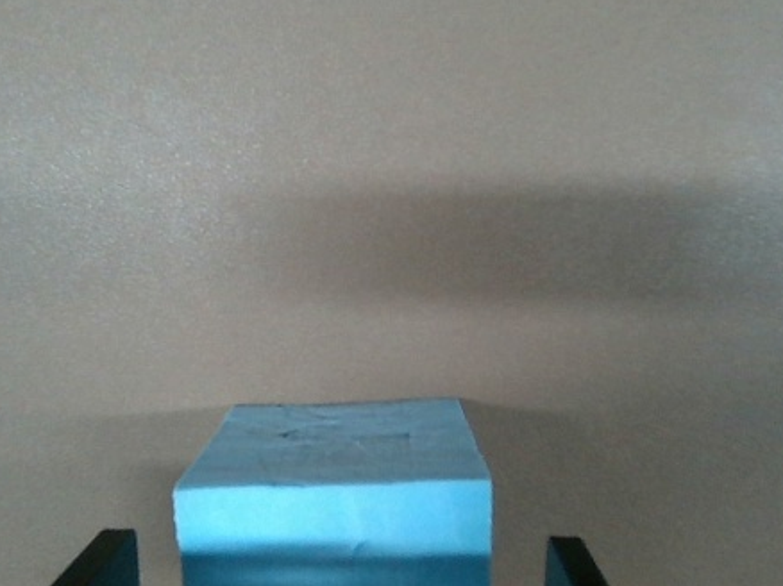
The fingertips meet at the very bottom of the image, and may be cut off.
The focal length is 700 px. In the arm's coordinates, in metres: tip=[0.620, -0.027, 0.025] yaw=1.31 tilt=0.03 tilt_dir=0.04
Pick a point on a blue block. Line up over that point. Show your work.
Blue block: pixel (335, 522)
Spot straight below the gripper: (342, 576)
Error right in the image ≈ 0.001 m
Error up in the image ≈ 0.027 m
Image right, in the arm's axes = (cos(yaw), sin(yaw)) = (cos(1.31), sin(1.31)) = (0.258, 0.966)
Image up, in the arm's axes = (-sin(yaw), cos(yaw)) = (-0.966, 0.258)
Move = error right × image right + error up × image up = 0.001 × (0.258, 0.966) + 0.027 × (-0.966, 0.258) = (-0.026, 0.008) m
Target = tip + move = (0.620, -0.027) + (-0.026, 0.008) = (0.594, -0.019) m
Length of the move = √((-0.026)² + 0.008²) = 0.027 m
Already lined up (within 0.02 m)? 0.027 ≥ 0.02, so no
